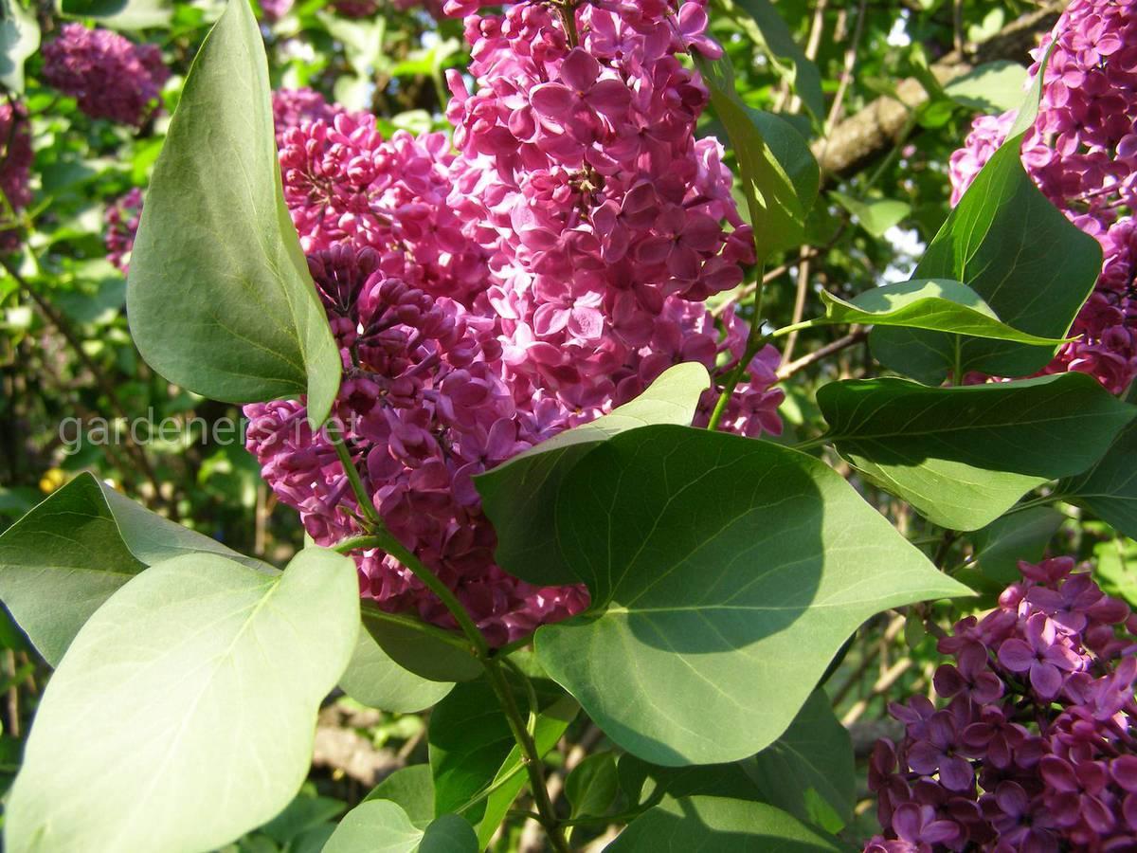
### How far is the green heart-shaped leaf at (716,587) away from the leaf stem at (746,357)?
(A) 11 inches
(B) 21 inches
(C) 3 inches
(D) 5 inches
(C)

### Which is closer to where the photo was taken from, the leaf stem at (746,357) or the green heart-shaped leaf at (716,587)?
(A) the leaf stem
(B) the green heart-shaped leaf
(B)

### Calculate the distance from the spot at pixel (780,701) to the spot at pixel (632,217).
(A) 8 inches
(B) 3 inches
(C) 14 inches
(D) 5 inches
(D)

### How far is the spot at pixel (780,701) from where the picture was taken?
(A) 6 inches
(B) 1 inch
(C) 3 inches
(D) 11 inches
(D)

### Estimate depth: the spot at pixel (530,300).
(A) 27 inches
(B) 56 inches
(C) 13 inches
(C)

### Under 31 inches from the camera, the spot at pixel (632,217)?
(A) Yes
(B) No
(A)

